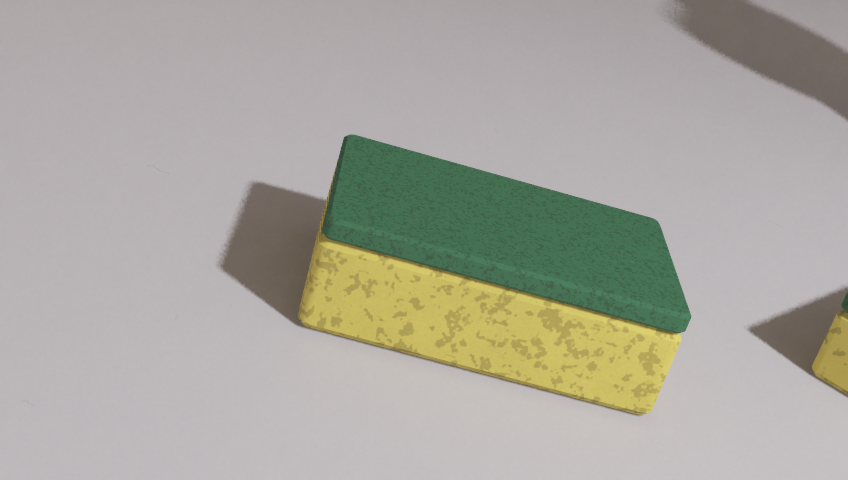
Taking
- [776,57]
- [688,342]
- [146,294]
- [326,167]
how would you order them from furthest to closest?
[776,57], [326,167], [688,342], [146,294]

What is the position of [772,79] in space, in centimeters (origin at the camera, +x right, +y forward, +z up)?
(19.5, 73.3, 9.0)

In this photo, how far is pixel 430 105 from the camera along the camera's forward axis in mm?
524

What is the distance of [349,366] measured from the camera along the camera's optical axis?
32.6 cm

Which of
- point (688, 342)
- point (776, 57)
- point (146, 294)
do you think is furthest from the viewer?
point (776, 57)

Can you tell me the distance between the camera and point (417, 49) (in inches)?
23.16

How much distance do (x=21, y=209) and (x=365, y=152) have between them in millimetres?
94

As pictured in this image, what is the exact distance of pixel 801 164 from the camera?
599 millimetres

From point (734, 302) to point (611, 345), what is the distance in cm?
11.1

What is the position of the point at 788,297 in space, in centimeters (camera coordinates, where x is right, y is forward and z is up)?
(12.5, 45.0, -2.0)

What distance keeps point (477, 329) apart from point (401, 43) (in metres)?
0.28

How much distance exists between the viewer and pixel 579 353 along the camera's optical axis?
33.6 centimetres

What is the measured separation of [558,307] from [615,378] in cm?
2.5

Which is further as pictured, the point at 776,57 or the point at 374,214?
the point at 776,57

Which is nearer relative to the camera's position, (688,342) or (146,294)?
(146,294)

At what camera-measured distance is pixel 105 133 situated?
0.41m

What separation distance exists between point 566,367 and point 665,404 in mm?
35

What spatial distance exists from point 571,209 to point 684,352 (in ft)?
0.18

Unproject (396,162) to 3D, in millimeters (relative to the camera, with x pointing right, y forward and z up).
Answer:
(-8, 368, 22)

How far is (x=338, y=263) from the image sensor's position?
1.074ft

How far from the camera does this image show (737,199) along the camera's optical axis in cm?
52.8

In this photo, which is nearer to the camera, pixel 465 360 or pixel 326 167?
pixel 465 360

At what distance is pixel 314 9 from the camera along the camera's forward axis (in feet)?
1.96
